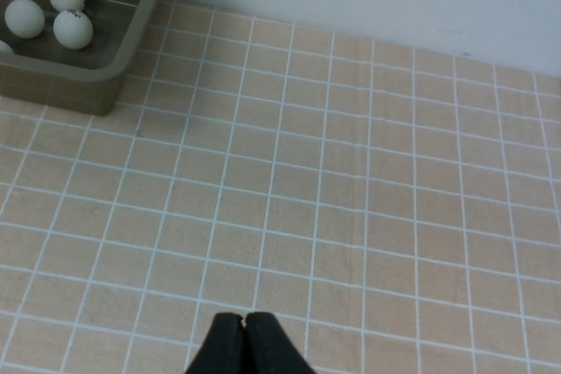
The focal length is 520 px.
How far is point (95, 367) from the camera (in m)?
0.419
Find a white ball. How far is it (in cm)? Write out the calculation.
Location: (73, 26)
Opposite edges: (53, 29), (92, 29)
Apparent size = 92 - 53 = 39 px
Real size ≈ 4.0 cm
Distance = focal length · real size / apparent size = 520 · 4.0 / 39 = 53.3 cm
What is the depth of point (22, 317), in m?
0.432
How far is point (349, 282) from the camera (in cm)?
47.2
